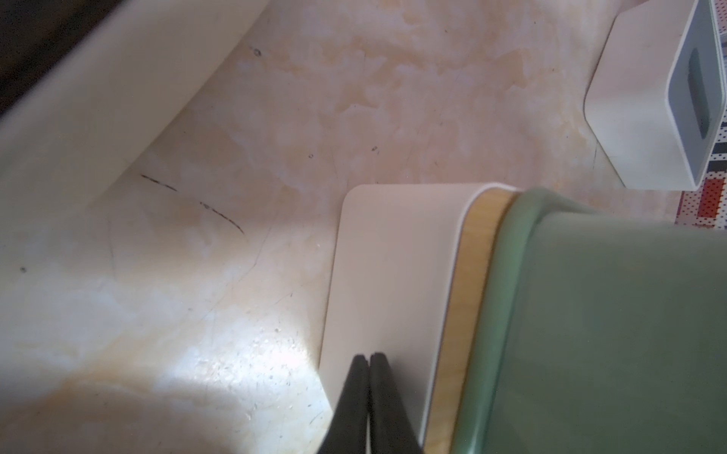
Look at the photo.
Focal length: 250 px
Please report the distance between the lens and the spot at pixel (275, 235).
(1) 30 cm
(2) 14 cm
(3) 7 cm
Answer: (2) 14 cm
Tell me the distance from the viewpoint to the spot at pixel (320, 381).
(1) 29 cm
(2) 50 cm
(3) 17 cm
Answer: (3) 17 cm
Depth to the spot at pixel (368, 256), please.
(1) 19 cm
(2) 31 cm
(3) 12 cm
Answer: (3) 12 cm
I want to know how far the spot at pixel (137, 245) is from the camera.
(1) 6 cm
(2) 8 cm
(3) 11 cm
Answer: (3) 11 cm
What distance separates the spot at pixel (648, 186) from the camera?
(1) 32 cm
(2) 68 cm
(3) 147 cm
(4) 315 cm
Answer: (1) 32 cm
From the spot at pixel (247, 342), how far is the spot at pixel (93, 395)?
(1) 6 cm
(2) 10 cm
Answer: (1) 6 cm
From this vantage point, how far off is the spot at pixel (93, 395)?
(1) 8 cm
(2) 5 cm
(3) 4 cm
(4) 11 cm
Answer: (4) 11 cm
